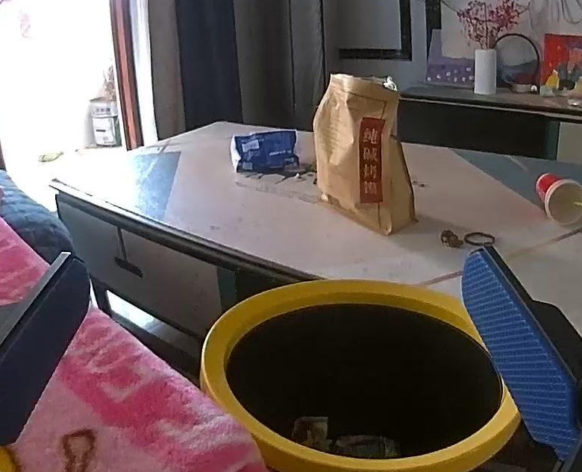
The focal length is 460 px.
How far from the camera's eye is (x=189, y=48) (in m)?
1.876

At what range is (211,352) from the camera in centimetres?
36.6

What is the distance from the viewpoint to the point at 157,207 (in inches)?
36.18

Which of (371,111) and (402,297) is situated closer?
(402,297)

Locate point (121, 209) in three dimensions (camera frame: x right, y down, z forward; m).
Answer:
(-0.357, -0.048, 0.928)

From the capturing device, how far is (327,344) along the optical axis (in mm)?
495

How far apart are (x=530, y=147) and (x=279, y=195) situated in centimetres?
124.1

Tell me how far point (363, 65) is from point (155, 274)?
189.0 cm

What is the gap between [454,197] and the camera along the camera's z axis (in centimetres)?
88.6

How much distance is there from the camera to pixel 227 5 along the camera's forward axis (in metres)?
1.964

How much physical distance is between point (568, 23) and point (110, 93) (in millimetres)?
2789

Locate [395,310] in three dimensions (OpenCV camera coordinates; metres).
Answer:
(0.110, 0.082, 0.480)

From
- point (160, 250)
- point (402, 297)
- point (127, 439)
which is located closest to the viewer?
point (127, 439)

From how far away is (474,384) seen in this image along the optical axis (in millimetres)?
403

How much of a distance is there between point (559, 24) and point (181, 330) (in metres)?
1.989

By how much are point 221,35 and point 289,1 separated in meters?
0.388

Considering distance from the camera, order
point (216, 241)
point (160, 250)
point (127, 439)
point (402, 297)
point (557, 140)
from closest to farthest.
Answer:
point (127, 439)
point (402, 297)
point (216, 241)
point (160, 250)
point (557, 140)

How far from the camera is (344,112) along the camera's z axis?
74.4 centimetres

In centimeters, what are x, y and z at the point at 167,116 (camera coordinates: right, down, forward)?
(-54.2, -51.2, 191.7)

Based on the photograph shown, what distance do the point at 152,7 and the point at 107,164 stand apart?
87.9 cm

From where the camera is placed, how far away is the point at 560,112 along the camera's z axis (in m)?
1.533

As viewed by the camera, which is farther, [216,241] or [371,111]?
[216,241]

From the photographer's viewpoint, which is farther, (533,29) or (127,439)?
(533,29)
